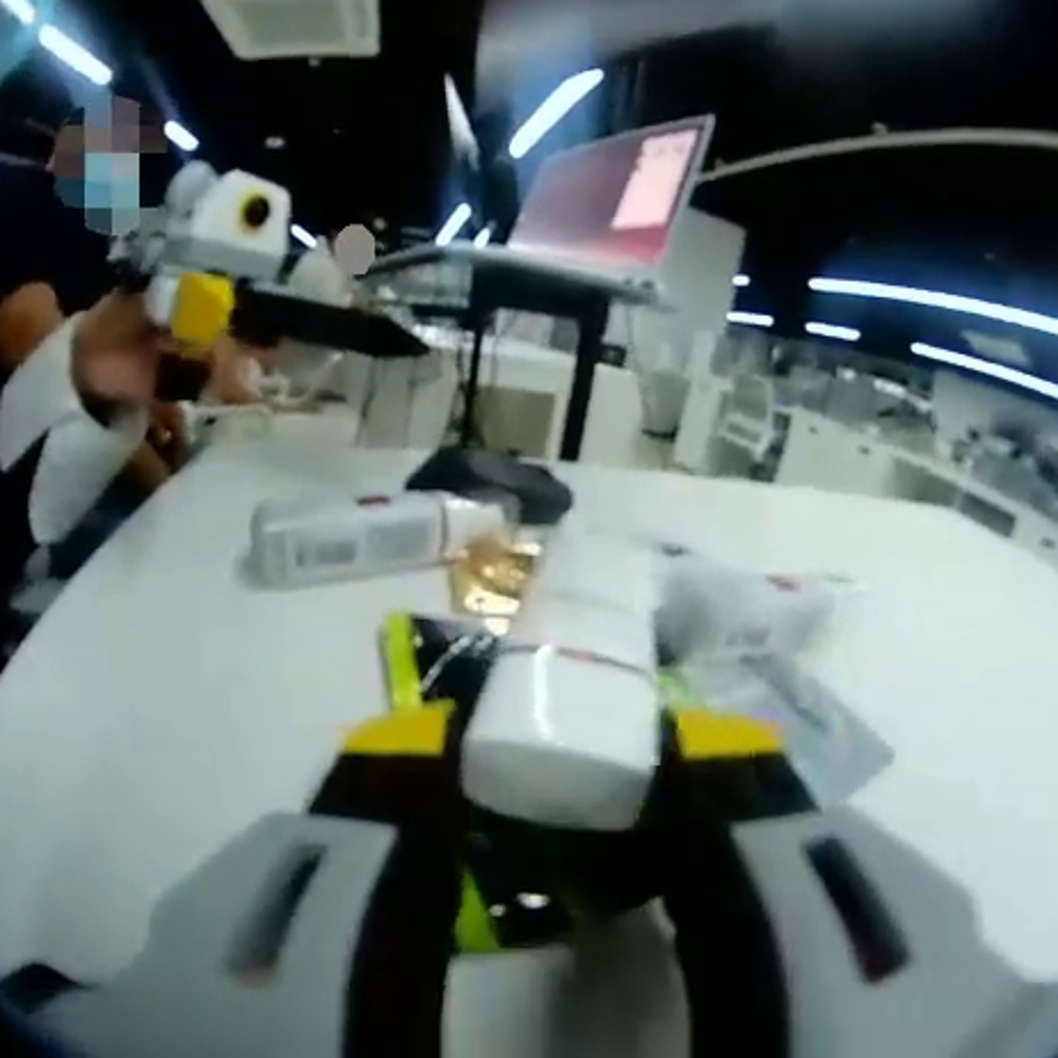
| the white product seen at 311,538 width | 1.2 in. |
